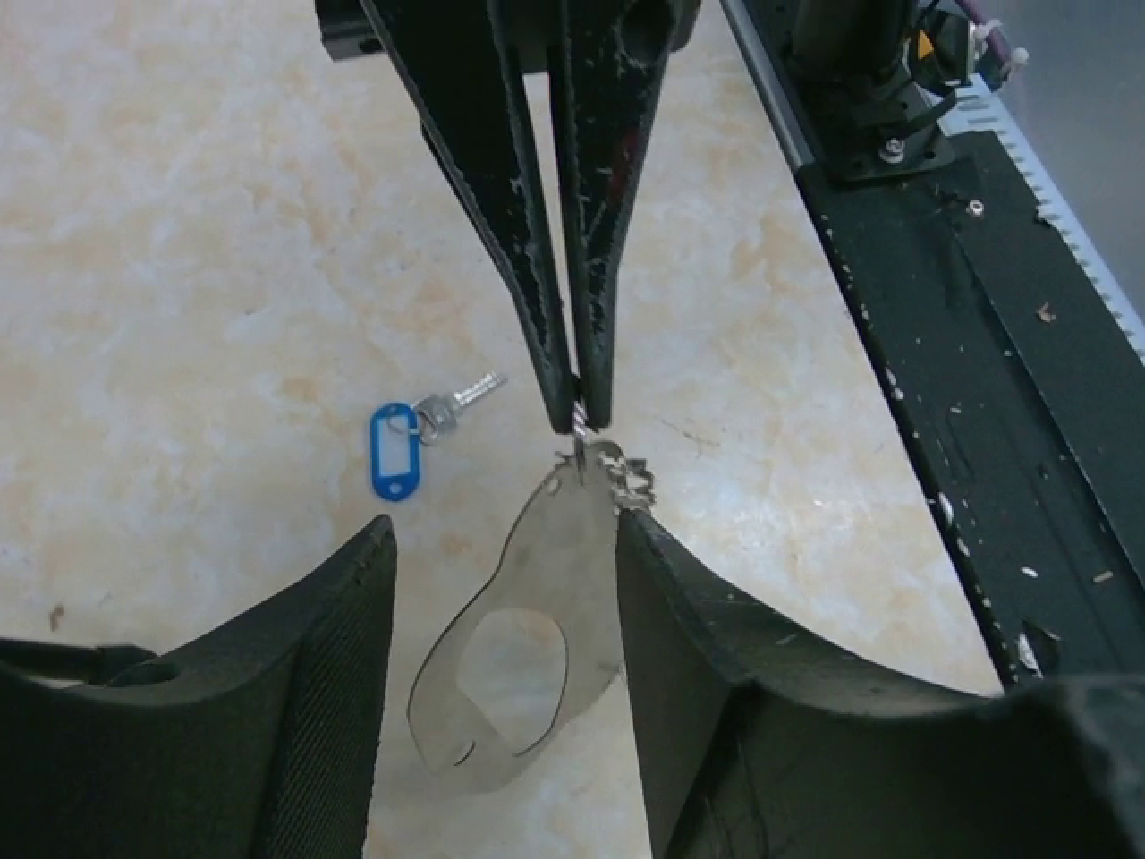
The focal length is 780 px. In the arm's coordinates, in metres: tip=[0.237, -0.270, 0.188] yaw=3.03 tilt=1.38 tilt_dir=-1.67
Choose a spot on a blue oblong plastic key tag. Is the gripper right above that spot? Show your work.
Blue oblong plastic key tag: at (394, 421)
Going straight down, the gripper lands at: (551, 699)
Error right in the picture ≈ -0.070 m
Error up in the picture ≈ 0.125 m
Picture right, in the arm's axes = (cos(yaw), sin(yaw)) = (cos(3.03), sin(3.03)) = (-0.994, 0.111)
Picture up, in the arm's axes = (-sin(yaw), cos(yaw)) = (-0.111, -0.994)
Move = error right × picture right + error up × picture up = -0.070 × (-0.994, 0.111) + 0.125 × (-0.111, -0.994) = (0.056, -0.132) m
Goal = tip + move = (0.237, -0.270) + (0.056, -0.132) = (0.293, -0.402) m
Length of the move = √(0.056² + (-0.132)²) = 0.143 m
Lined up (within 0.02 m)? 0.143 ≥ 0.02, so no
